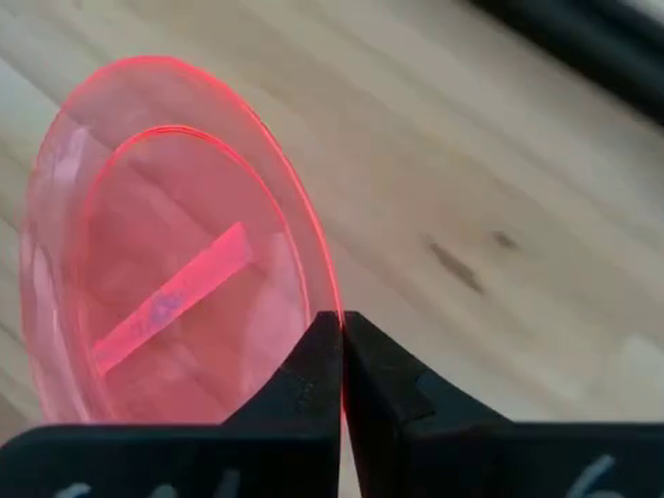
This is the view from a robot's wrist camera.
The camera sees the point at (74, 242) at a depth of 18.5 cm.
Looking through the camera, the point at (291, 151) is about 19.0 cm away.
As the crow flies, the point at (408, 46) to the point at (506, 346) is 12.9 cm.
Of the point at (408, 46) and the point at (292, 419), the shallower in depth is the point at (292, 419).
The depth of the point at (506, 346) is 18.0 cm.
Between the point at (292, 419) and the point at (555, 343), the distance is 15.4 cm.
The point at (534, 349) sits 18.0 cm from the camera.
